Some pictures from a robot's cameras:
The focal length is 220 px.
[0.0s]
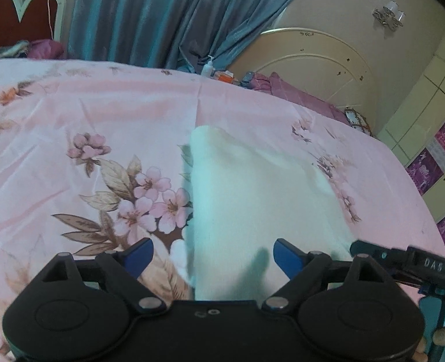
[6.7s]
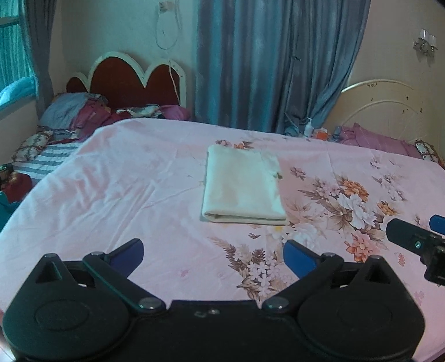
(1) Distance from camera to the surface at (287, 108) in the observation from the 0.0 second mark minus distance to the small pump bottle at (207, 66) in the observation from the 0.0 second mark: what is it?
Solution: Approx. -0.76 m.
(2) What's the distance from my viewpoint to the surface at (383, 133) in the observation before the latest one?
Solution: Approx. 2.14 m.
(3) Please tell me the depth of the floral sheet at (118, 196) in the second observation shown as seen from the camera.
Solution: Approx. 0.47 m.
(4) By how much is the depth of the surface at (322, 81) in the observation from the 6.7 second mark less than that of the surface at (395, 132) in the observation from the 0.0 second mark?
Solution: 0.39 m.
